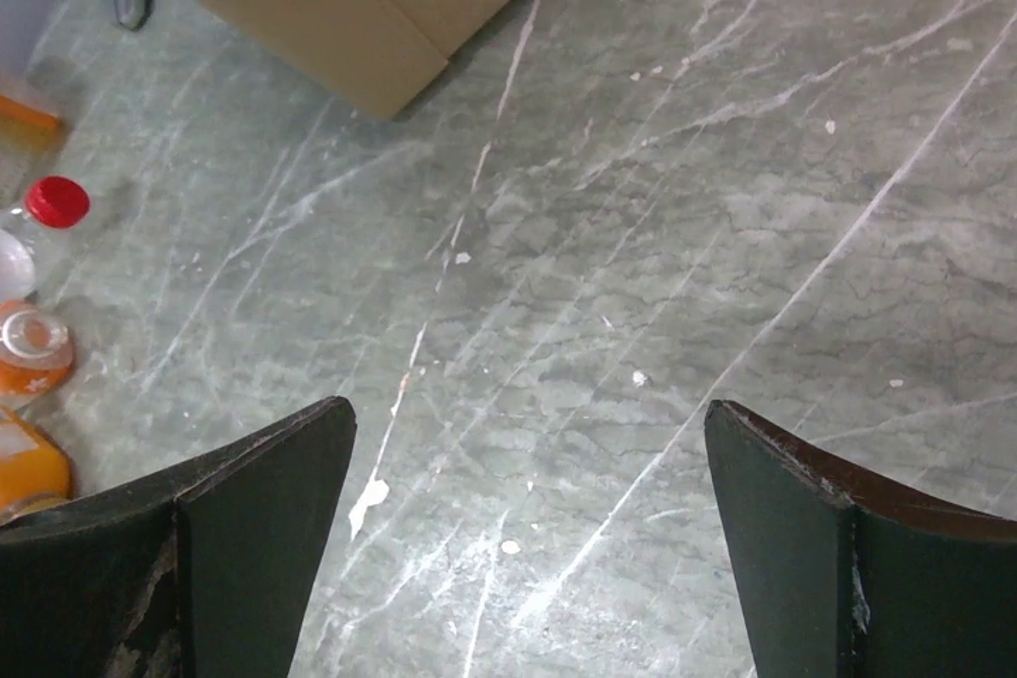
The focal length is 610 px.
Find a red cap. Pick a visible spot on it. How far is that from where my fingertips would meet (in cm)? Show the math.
Where the fingertips would meet: pixel (529, 413), depth ≈ 14.9 cm
Red cap: pixel (57, 198), depth ≈ 40.5 cm
Ahead = object depth − fingertip depth = 40.5 − 14.9 = 25.6 cm
Right of the fingertips ≈ -32.6 cm
Down from the fingertips ≈ -11.1 cm
Straight-line distance = √(ahead² + right² + down²) = √(25.6² + (-32.6)² + (-11.1)²) = 42.9 cm
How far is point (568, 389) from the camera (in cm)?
27.7
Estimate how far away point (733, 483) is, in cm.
12.8
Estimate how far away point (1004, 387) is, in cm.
21.2
